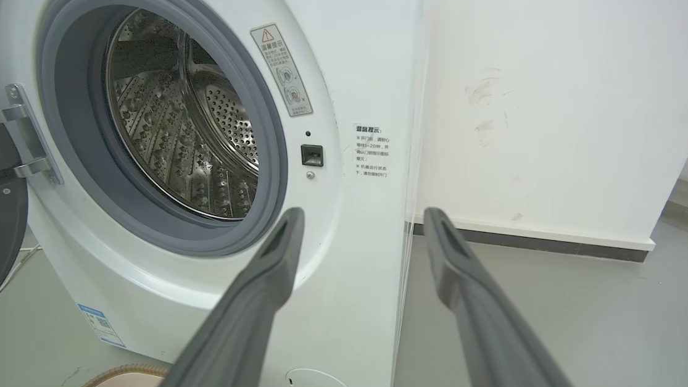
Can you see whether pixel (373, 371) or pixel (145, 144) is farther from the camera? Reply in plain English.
For pixel (373, 371) versus pixel (145, 144), the deeper object is pixel (145, 144).
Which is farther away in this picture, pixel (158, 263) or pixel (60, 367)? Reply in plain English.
Of pixel (158, 263) and pixel (60, 367), the more remote from the camera is pixel (60, 367).
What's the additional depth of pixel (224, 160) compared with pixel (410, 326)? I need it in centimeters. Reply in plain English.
Relative to the camera, pixel (224, 160) is deeper than pixel (410, 326) by 10.6 centimeters.
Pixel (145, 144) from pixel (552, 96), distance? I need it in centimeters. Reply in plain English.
From pixel (145, 144) to pixel (552, 96) it is 94.5 centimeters.
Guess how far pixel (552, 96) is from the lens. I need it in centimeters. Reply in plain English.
Seen from the camera, pixel (552, 96) lies at a depth of 72.5 centimeters.
